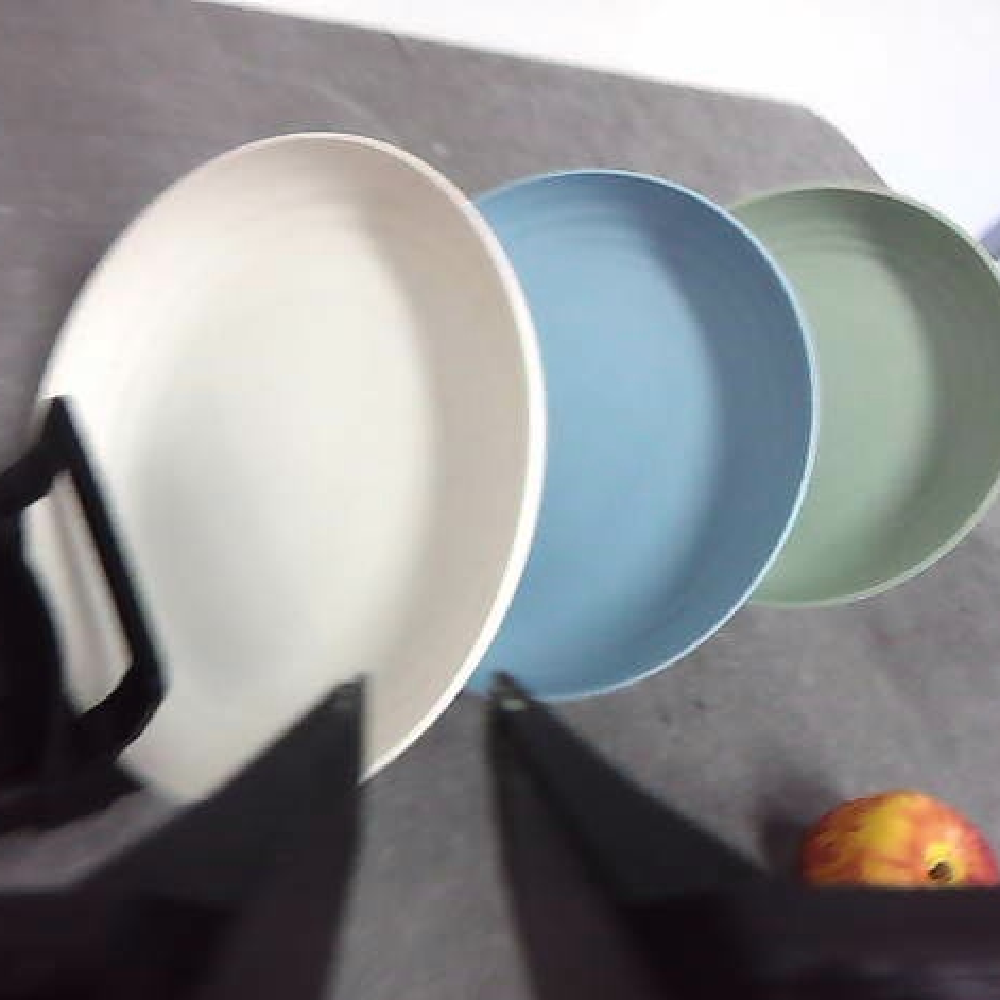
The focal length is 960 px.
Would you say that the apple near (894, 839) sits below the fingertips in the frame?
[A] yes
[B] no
A

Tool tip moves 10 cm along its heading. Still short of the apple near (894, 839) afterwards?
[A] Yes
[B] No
A

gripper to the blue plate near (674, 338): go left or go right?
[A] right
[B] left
A

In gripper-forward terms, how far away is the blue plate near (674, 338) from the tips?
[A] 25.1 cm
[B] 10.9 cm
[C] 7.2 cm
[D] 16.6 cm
A

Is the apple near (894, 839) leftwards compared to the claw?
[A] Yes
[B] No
B

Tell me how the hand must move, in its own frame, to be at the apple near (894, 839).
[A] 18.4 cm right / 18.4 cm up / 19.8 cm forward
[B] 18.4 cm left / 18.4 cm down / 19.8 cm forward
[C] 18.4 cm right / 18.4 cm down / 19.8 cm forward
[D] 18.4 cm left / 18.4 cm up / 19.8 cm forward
C

